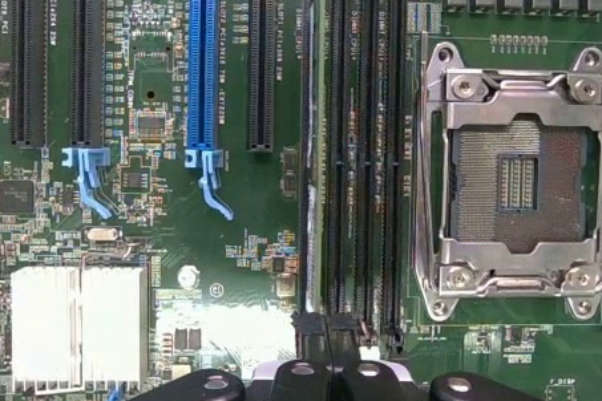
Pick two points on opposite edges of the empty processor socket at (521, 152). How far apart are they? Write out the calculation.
Physical size ≈ 8.4 cm
Endpoints: (521, 71), (521, 296)
Size in pixels = 296 − 71 = 225 px
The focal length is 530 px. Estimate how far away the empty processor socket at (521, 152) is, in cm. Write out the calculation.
Depth = focal length × physical size ÷ size in pixels = 530 × 8.4 ÷ 225 = 19.8 cm
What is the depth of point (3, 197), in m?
0.187
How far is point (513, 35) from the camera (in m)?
0.195
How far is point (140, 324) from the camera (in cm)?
18.4
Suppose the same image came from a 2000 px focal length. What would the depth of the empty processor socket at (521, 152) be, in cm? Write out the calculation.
Depth = focal length × physical size ÷ size in pixels = 2000 × 8.4 ÷ 225 = 74.7 cm
